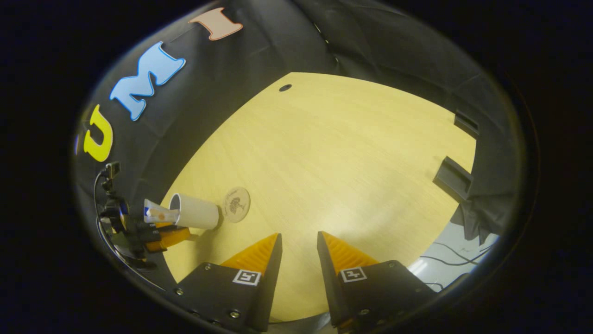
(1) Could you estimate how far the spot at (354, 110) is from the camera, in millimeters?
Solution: About 286 millimeters
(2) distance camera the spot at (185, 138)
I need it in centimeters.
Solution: About 52.9 centimeters
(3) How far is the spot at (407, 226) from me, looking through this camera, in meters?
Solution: About 0.155 meters
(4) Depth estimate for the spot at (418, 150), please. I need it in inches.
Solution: About 7.4 inches
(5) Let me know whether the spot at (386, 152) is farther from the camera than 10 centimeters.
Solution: Yes
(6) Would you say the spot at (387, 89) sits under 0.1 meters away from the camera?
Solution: No
